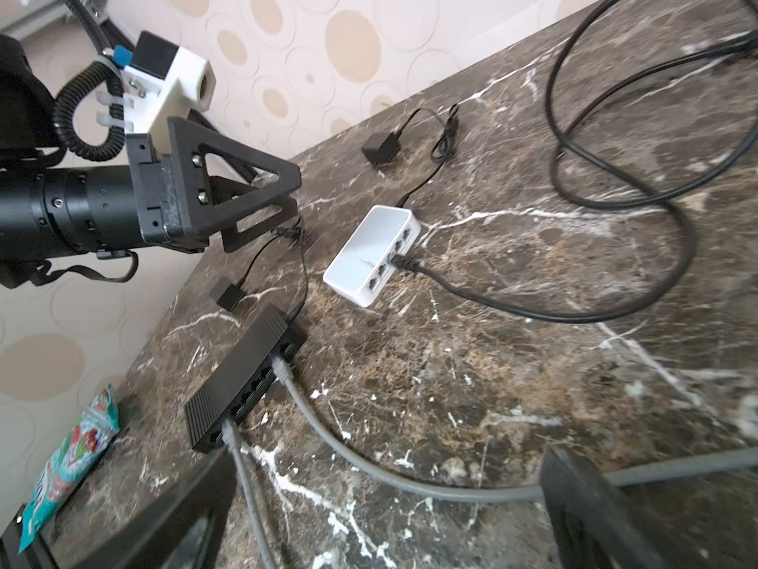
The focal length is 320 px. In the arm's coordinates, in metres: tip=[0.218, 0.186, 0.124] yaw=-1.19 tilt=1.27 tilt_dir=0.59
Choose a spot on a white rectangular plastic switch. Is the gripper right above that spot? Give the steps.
White rectangular plastic switch: at (372, 252)
Going straight down, the gripper lands at: (508, 518)
Error right in the image ≈ -0.077 m
Error up in the image ≈ 0.214 m
Image right, in the arm's axes = (cos(yaw), sin(yaw)) = (cos(-1.19), sin(-1.19)) = (0.372, -0.928)
Image up, in the arm's axes = (-sin(yaw), cos(yaw)) = (0.928, 0.372)
Move = error right × image right + error up × image up = -0.077 × (0.372, -0.928) + 0.214 × (0.928, 0.372) = (0.170, 0.151) m
New position = tip + move = (0.218, 0.186) + (0.170, 0.151) = (0.388, 0.337) m
Distance to move = √(0.170² + 0.151²) = 0.227 m
Lined up (within 0.02 m)? 0.227 ≥ 0.02, so no
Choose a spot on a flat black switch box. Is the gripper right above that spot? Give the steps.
Flat black switch box: at (240, 380)
Going straight down, the gripper lands at: (508, 518)
Error right in the image ≈ -0.232 m
Error up in the image ≈ 0.123 m
Image right, in the arm's axes = (cos(yaw), sin(yaw)) = (cos(-1.19), sin(-1.19)) = (0.372, -0.928)
Image up, in the arm's axes = (-sin(yaw), cos(yaw)) = (0.928, 0.372)
Move = error right × image right + error up × image up = -0.232 × (0.372, -0.928) + 0.123 × (0.928, 0.372) = (0.028, 0.261) m
New position = tip + move = (0.218, 0.186) + (0.028, 0.261) = (0.246, 0.447) m
Distance to move = √(0.028² + 0.261²) = 0.262 m
Lined up (within 0.02 m)? 0.262 ≥ 0.02, so no
